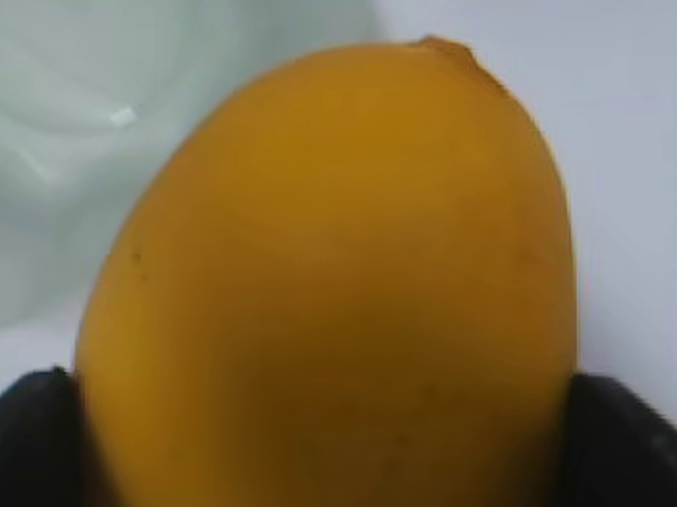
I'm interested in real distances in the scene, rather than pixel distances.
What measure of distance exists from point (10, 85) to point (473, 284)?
0.849ft

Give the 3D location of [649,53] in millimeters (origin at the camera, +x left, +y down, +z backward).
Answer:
(-104, -68, -323)

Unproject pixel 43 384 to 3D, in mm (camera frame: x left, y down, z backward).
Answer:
(35, 15, -112)

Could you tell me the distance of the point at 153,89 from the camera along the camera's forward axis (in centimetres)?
31.9

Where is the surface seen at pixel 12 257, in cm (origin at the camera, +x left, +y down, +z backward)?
(11.1, 0.1, -31.9)

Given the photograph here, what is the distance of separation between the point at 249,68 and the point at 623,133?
128 millimetres

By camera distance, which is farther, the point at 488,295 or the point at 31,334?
the point at 31,334

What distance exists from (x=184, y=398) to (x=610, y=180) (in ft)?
0.821

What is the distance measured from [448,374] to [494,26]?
0.804 ft

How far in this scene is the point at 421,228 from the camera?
9.9cm

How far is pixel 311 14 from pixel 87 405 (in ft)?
0.765

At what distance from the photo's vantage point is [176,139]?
31.7 centimetres

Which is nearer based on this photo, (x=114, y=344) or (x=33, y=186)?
(x=114, y=344)

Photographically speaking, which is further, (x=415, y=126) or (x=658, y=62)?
(x=658, y=62)

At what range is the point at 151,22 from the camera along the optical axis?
0.318 metres

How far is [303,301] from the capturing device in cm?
9.6

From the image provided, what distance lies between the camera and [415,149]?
0.103m

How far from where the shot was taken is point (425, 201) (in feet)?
0.330

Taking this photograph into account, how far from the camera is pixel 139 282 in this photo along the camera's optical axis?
105 mm

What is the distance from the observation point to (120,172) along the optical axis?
0.318 m

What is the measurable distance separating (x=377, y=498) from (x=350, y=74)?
0.156 feet
